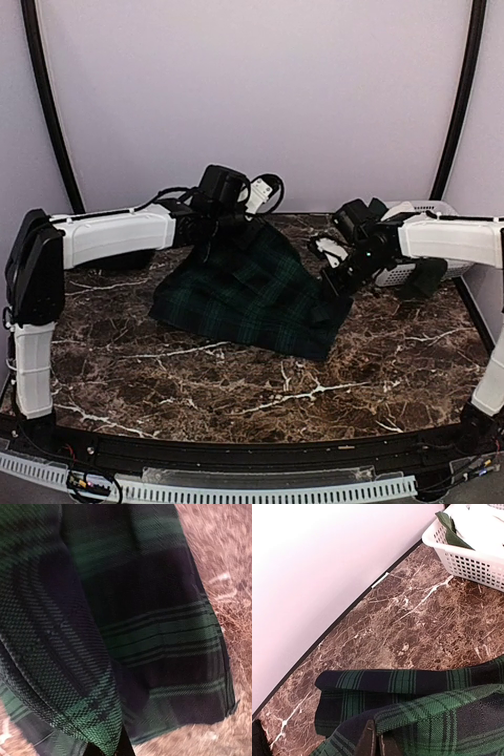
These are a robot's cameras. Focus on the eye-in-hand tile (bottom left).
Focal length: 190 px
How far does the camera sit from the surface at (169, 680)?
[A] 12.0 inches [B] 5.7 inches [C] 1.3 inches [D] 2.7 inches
B

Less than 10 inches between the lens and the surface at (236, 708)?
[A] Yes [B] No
A

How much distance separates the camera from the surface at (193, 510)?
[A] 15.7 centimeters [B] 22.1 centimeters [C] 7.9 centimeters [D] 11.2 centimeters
A

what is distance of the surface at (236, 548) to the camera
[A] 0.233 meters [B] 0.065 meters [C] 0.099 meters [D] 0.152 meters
D

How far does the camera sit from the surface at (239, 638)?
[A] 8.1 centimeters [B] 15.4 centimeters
B

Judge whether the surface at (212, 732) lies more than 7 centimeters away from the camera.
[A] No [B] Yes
B

